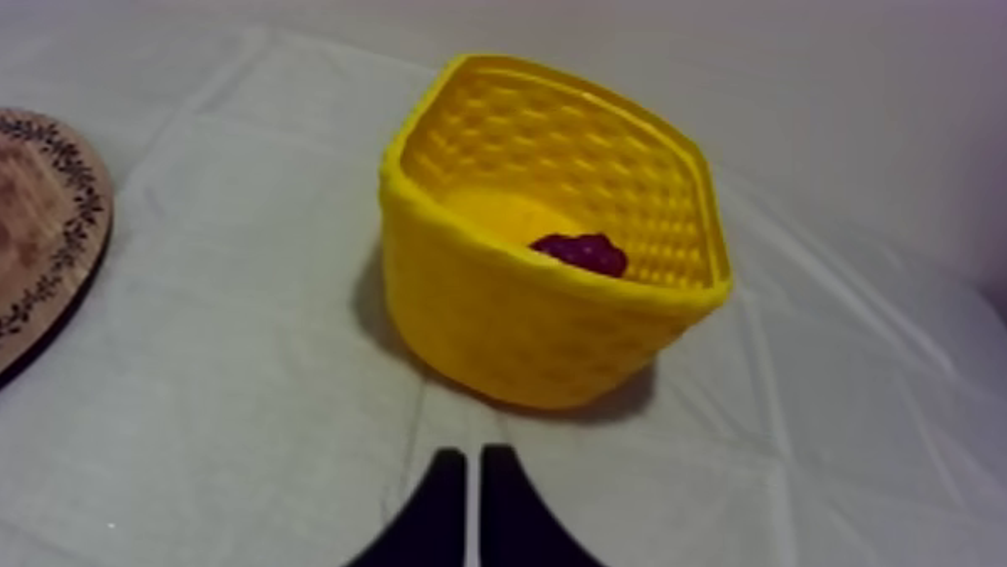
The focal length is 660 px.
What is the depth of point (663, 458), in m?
0.35
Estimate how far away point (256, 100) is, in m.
0.48
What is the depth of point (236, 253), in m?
0.36
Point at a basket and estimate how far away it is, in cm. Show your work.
Pixel: (503, 337)
Opposite edges: (382, 161), (701, 320)
Span in the image = √((701 − 382)² + (320 − 161)²) = 356 px
Real span ≈ 16.1 cm
Depth = focal length × real span / span in the image = 660 × 16.1 / 356 = 29.8 cm
